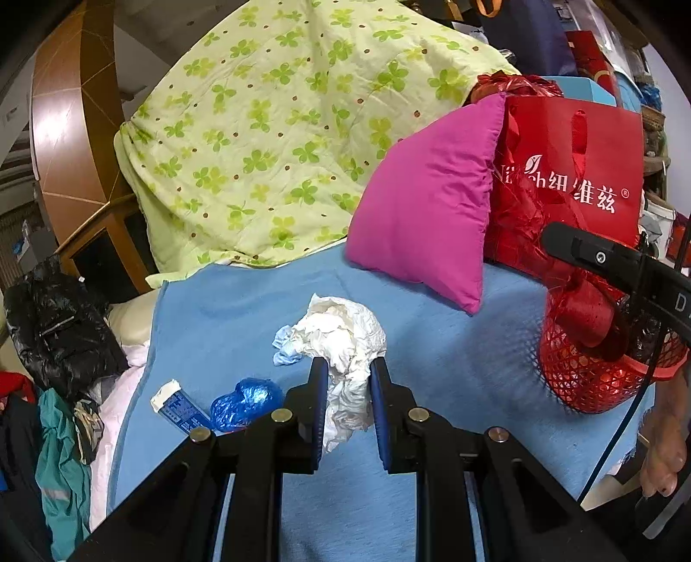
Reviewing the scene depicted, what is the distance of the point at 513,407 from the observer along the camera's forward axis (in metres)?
0.241

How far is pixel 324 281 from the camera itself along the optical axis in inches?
23.05

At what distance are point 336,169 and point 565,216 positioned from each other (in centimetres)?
80.0

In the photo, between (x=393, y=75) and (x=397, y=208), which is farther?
(x=393, y=75)

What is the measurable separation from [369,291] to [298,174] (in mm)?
636

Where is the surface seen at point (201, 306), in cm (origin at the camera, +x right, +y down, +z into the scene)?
(-36.1, 2.3, 60.1)

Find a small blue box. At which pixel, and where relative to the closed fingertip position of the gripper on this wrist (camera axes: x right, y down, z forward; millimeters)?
(177, 406), offset (-224, 111, 151)

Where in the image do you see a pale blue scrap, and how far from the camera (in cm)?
[283,348], 39.2 cm

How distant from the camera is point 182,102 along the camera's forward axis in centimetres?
69.4

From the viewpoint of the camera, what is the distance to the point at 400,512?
0.613 feet

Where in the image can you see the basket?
(595, 381)

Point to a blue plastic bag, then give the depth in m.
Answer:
[246,402], 0.292 m

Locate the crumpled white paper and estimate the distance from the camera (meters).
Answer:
(346, 341), 0.116 meters

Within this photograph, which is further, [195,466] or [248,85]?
[248,85]

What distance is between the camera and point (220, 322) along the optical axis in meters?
0.568

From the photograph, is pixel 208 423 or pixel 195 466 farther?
pixel 208 423

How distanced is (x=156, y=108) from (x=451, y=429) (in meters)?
1.302

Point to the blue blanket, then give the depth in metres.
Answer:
(454, 354), 0.334 metres

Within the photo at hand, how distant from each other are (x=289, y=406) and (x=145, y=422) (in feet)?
1.607

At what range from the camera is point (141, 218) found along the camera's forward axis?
0.855m

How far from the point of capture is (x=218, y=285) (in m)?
0.641

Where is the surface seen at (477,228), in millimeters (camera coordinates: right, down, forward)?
(204, -106, 366)

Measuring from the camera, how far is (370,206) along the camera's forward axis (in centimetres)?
52.4
